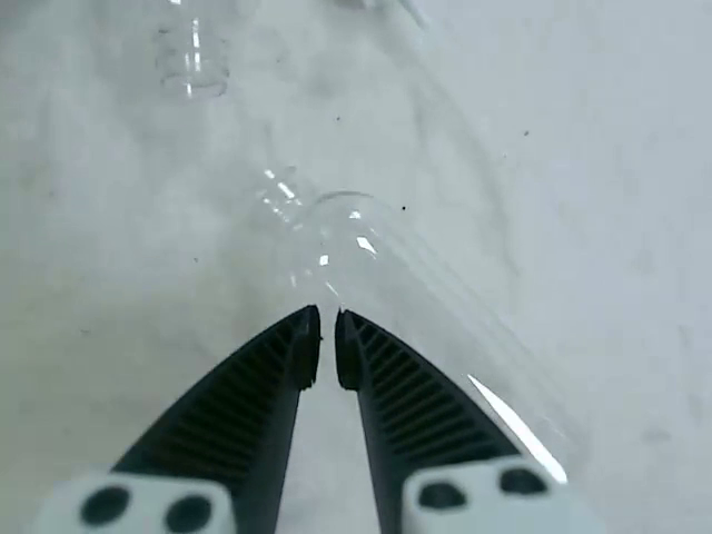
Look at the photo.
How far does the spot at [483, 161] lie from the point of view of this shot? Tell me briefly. Close to 7.9 inches.
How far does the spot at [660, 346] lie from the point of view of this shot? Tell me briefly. Close to 8.1 inches.
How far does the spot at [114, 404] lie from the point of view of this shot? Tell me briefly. Close to 6.8 inches.
